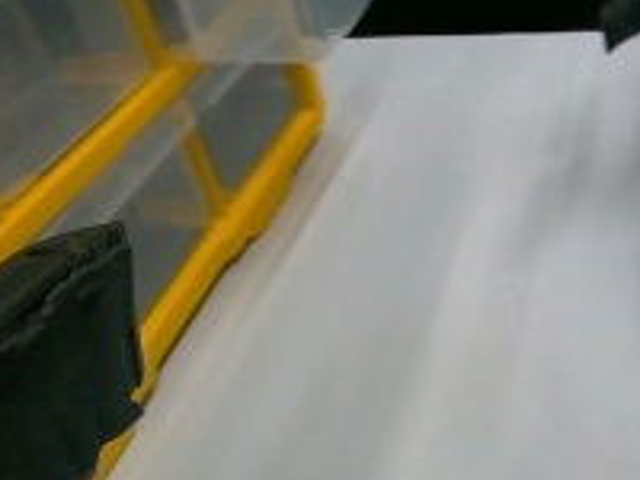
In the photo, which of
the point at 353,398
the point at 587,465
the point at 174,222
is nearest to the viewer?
the point at 587,465

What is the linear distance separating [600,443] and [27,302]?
261 millimetres

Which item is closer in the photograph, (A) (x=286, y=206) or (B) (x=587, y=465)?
(B) (x=587, y=465)

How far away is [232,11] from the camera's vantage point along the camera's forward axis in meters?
0.331

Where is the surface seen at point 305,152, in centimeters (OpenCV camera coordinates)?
(-0.9, -6.3, 50.3)

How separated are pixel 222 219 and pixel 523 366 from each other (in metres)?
0.196

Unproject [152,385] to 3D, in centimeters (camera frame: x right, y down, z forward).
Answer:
(-8.3, 7.3, 36.6)

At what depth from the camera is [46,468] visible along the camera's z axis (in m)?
0.076

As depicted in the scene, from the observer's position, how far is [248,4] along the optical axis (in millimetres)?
327

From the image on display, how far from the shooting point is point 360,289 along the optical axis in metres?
0.383

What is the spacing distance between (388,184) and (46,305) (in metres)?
0.385

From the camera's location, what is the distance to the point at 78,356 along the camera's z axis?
0.081m

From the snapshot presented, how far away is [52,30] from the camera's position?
0.993 feet

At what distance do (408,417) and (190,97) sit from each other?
0.645 ft

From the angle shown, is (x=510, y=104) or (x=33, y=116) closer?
(x=33, y=116)

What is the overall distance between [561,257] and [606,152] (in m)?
0.103

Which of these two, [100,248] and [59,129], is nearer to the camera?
[100,248]

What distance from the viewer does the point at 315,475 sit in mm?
303

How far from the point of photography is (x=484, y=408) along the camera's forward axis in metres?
0.306

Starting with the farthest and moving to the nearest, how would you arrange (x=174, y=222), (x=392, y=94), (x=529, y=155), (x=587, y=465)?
1. (x=392, y=94)
2. (x=529, y=155)
3. (x=174, y=222)
4. (x=587, y=465)

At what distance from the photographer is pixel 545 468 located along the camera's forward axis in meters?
0.276

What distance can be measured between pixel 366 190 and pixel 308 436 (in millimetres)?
184

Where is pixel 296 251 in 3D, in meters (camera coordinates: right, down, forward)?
(-0.013, 0.007, 0.422)
